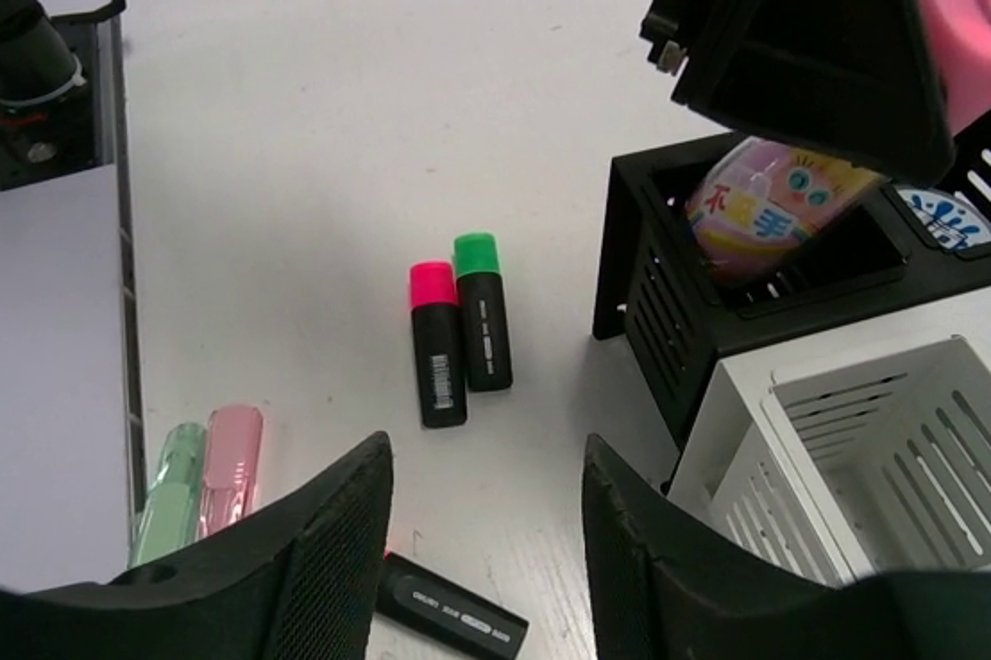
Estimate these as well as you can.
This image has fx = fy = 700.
Question: what's the side-to-side gap from the fingers to the black marker seen at (x=455, y=610)
(A) 20 mm to the right
(B) 20 mm to the left
Answer: B

Question: How deep is the black marker seen at (x=455, y=610) relative to the fingertips, in the gripper's pointing direction?
(A) 16 mm
(B) 33 mm
(C) 70 mm
(D) 8 mm
Answer: B

